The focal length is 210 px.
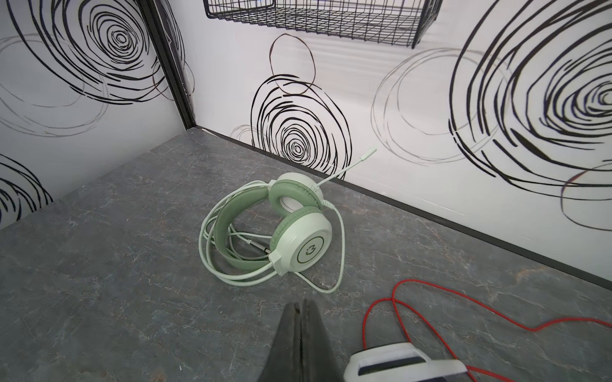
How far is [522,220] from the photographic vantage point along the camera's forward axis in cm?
38.5

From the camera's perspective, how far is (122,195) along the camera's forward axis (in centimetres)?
49.2

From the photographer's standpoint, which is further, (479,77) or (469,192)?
(469,192)

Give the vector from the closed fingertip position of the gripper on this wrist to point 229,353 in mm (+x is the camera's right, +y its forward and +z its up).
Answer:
(-90, 189, -153)

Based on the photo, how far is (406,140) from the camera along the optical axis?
1.397 ft

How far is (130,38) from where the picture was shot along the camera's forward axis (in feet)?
1.84

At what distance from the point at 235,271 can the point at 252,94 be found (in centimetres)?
43.1

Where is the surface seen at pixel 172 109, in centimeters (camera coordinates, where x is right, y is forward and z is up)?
(-41.7, 70.9, 24.7)

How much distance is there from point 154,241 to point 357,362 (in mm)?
389

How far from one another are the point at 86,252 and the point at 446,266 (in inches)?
25.21

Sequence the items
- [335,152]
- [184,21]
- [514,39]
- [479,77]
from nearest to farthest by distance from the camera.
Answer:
[514,39] < [479,77] < [335,152] < [184,21]

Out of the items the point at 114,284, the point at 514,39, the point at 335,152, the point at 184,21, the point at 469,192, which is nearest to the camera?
the point at 514,39

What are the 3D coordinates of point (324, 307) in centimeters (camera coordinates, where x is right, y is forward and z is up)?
(3.9, 32.2, -16.6)

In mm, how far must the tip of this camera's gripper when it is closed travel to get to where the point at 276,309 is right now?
257

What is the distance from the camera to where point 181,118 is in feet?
2.44

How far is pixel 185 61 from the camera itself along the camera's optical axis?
2.136ft

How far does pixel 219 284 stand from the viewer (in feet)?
1.14

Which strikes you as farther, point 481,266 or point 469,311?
point 481,266

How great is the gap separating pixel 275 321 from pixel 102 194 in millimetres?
492

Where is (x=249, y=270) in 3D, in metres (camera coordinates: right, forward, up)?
(-0.072, 0.316, -0.113)

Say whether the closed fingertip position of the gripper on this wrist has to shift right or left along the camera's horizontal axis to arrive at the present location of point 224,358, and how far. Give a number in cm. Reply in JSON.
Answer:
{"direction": "left", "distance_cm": 9.5}

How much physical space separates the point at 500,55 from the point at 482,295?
1.081ft

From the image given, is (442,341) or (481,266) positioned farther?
(481,266)

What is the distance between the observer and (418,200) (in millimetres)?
472

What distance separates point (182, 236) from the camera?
414 mm

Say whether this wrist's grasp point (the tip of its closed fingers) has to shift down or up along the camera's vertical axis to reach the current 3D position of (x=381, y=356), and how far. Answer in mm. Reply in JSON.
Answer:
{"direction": "down", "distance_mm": 101}

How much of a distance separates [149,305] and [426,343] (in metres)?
0.40
